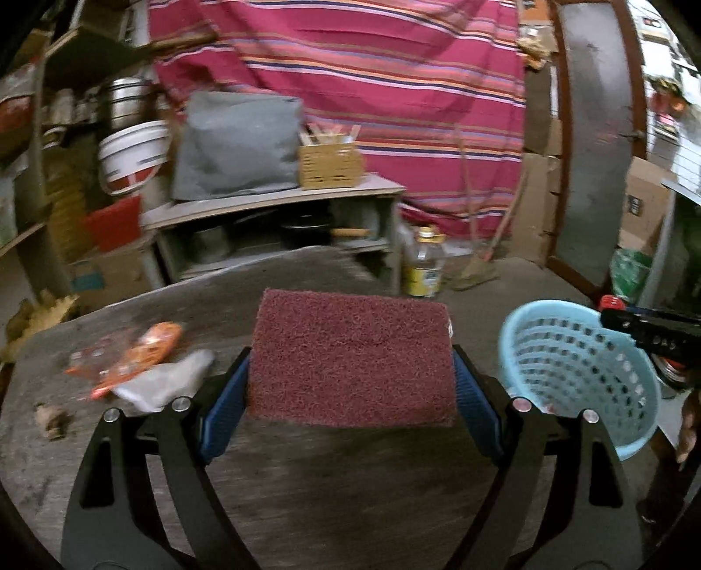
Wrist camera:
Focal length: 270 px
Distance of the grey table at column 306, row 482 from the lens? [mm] 153 mm
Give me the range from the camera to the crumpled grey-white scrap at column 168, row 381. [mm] 198 mm
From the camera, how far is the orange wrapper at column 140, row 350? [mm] 249 mm
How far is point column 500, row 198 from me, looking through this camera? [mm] 1357 mm
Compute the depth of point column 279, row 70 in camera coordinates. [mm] 803 mm
